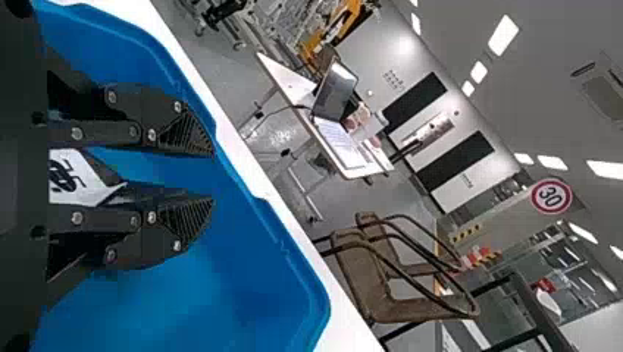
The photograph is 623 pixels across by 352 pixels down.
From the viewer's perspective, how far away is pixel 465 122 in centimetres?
811.0

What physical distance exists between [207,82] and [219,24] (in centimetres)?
150.0

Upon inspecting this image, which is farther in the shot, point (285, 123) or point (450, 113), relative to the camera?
point (450, 113)

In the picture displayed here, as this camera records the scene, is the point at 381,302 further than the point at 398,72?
No

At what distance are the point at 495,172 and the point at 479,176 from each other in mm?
415

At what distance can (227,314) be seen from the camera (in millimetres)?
274

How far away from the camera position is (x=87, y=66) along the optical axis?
0.930 ft

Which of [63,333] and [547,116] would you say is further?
[547,116]

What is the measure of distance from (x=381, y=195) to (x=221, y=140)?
15.126 feet

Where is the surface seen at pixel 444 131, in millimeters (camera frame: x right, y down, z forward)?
(3313, -1124, 8245)

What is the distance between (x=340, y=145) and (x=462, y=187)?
8.465m

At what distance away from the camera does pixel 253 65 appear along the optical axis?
358.6 centimetres

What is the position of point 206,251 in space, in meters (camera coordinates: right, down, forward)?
(-0.102, 0.072, 0.295)

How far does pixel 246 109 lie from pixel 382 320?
201.1 centimetres

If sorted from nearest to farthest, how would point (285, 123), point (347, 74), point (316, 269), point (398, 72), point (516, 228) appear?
1. point (316, 269)
2. point (347, 74)
3. point (285, 123)
4. point (516, 228)
5. point (398, 72)

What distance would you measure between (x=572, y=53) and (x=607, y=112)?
0.753m

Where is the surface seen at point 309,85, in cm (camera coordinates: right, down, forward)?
(-3.6, -44.1, 158.3)

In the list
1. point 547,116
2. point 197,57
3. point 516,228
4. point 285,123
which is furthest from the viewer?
point 516,228

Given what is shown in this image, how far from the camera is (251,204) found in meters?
0.293

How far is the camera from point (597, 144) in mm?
4289

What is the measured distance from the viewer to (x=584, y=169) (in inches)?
204.87

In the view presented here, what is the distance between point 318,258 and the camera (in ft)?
1.552

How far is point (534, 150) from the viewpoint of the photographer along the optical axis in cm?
680.6
